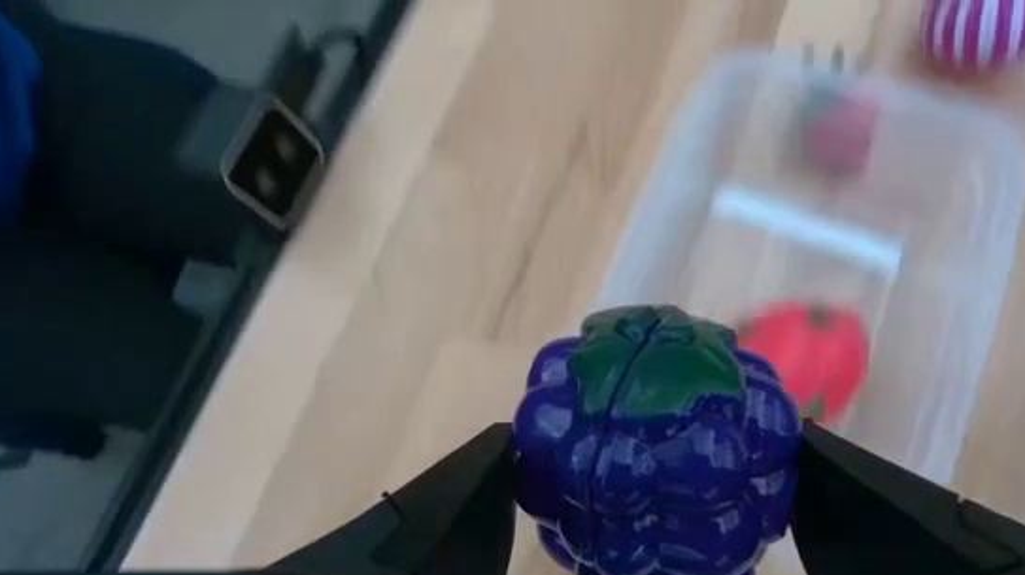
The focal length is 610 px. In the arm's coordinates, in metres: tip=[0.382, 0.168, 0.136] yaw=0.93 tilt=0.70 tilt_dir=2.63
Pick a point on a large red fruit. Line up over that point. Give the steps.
Large red fruit: at (801, 359)
Where the gripper would land: (651, 444)
Gap right in the image: about 0.051 m
Gap up in the image: about 0.043 m
Image right, in the arm's axes = (cos(yaw), sin(yaw)) = (cos(0.93), sin(0.93)) = (0.598, 0.802)
Image up, in the arm's axes = (-sin(yaw), cos(yaw)) = (-0.802, 0.598)
Move = gap right * image right + gap up * image up = 0.051 * (0.598, 0.802) + 0.043 * (-0.802, 0.598) = (-0.004, 0.067) m
Goal = tip + move = (0.382, 0.168) + (-0.004, 0.067) = (0.378, 0.235) m
Length of the move = sqrt((-0.004)^2 + 0.067^2) = 0.067 m
Already lined up (within 0.02 m)? 0.067 >= 0.02, so no
